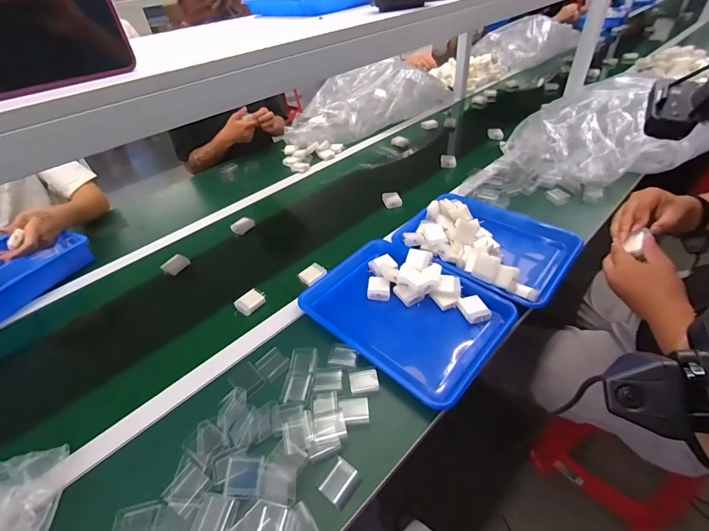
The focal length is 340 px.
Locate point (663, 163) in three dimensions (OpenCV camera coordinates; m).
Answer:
(0.797, -0.263, 0.884)

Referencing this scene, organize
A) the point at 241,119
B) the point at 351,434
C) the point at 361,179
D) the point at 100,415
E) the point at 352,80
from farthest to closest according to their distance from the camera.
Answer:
the point at 361,179 > the point at 352,80 > the point at 241,119 > the point at 100,415 > the point at 351,434

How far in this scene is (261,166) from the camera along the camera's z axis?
1.101 m

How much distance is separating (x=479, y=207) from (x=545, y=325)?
1.194ft

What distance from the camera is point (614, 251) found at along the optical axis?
574 mm

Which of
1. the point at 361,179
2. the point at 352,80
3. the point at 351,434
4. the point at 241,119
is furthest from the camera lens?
the point at 361,179

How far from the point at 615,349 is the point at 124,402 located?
3.385ft

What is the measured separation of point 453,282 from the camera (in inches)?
24.11

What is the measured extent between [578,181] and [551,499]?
77.5 centimetres

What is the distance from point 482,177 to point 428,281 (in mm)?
441

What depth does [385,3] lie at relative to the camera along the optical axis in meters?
0.576

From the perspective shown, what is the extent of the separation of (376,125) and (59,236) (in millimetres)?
948

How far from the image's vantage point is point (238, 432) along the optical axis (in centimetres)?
48.3

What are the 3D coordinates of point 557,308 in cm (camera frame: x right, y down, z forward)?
(51.9, 10.9, 87.7)

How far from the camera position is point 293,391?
1.722 feet

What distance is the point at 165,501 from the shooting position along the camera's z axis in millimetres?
425

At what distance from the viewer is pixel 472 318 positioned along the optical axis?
23.05 inches

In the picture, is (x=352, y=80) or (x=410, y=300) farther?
(x=352, y=80)

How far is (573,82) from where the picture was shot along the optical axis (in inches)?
42.10

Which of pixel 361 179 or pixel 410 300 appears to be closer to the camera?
pixel 410 300

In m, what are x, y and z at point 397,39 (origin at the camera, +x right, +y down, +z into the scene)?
(0.251, -1.319, 1.998)

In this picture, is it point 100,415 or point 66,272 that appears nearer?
point 100,415

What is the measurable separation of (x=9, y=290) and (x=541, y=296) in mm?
1035
